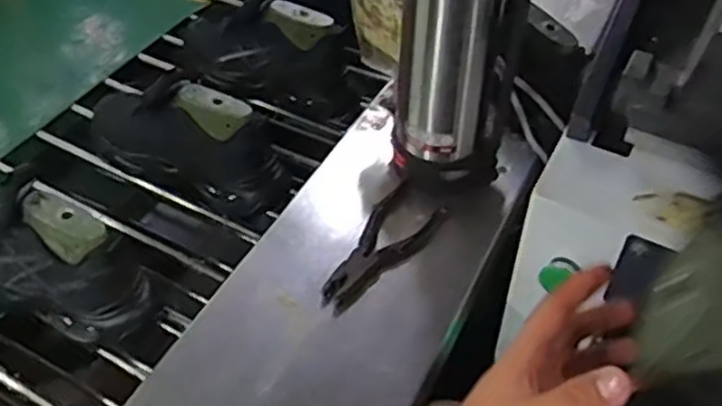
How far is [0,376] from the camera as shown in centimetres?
76.3

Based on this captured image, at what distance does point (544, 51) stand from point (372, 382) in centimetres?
43.3

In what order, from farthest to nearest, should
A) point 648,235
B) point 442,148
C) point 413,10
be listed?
point 442,148 → point 413,10 → point 648,235

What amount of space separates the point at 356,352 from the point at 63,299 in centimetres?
30.5

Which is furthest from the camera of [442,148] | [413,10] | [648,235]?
[442,148]

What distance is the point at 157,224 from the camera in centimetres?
135.0

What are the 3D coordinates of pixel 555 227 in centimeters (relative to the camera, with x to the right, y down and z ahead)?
(18.7, 2.1, 71.7)

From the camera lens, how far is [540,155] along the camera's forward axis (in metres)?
0.948

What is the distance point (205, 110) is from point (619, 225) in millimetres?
466

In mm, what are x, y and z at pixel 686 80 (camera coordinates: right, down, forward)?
(322, -123, 724)

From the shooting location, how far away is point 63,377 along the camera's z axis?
1.093m

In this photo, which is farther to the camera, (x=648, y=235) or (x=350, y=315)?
(x=350, y=315)

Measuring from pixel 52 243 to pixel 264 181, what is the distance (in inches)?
10.37

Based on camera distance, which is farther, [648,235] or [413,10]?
[413,10]

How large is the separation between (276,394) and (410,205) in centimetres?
29.9

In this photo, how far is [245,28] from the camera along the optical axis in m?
0.999

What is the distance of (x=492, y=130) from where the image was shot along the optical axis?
0.902 metres

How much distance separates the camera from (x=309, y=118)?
3.474ft

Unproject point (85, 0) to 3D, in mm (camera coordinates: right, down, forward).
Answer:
(-545, -400, 1379)

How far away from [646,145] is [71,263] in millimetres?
586

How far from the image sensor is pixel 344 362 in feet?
2.418

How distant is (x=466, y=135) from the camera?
33.74 inches
